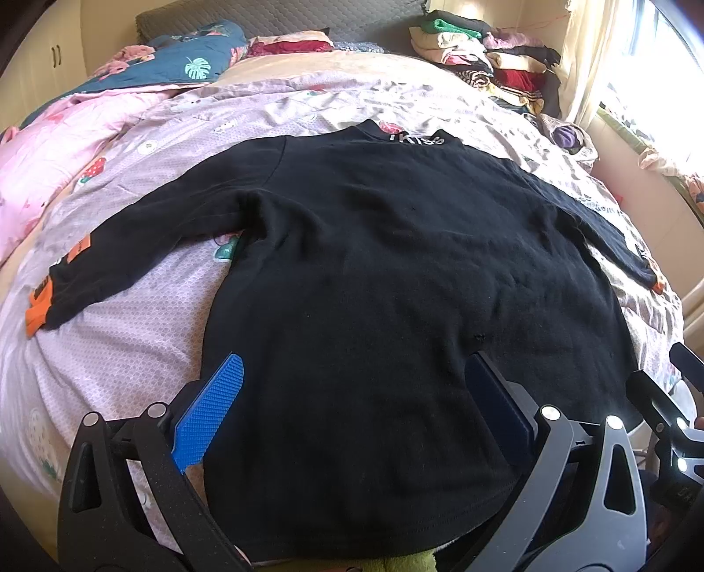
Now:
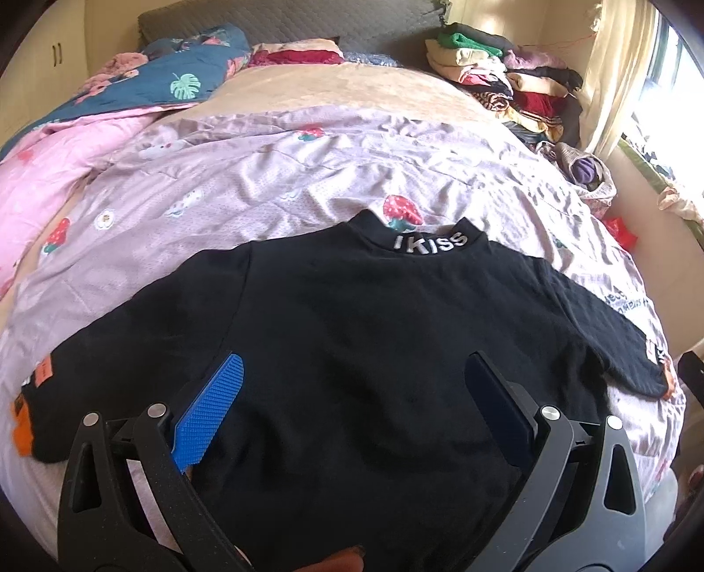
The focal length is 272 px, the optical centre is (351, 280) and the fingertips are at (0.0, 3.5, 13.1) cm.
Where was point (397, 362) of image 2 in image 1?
[399, 192]
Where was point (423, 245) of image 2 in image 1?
[411, 139]
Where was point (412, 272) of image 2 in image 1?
[404, 151]
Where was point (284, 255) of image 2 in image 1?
[310, 143]
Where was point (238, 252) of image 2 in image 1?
[275, 140]
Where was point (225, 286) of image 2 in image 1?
[267, 156]
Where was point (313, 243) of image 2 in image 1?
[330, 137]
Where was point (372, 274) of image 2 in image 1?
[374, 150]
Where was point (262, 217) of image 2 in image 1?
[288, 131]
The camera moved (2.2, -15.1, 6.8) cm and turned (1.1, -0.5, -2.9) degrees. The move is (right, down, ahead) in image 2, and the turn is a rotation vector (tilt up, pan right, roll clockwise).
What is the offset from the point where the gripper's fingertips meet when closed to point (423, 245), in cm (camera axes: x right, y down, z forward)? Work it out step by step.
Same point in image 1: (411, 139)
Lens distortion: too large to triangulate
Estimated depth: about 27.6 cm
Right of the camera: about 7.6 cm
Down from the camera: about -3.7 cm
Offset = (right, down, depth) - fingertips = (7.6, -3.7, 27.6) - (0.0, 3.5, 13.1) = (7.6, -7.2, 14.5) cm
Between the fingers? no
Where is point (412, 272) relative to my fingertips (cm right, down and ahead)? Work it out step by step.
Same point in image 1: (404, 151)
Lens distortion: too large to triangulate
Estimated depth: about 25.6 cm
Right of the camera: about 5.9 cm
Down from the camera: about -0.8 cm
Offset = (right, down, depth) - fingertips = (5.9, -0.8, 25.6) - (0.0, 3.5, 13.1) = (5.9, -4.3, 12.5) cm
Between the fingers? no
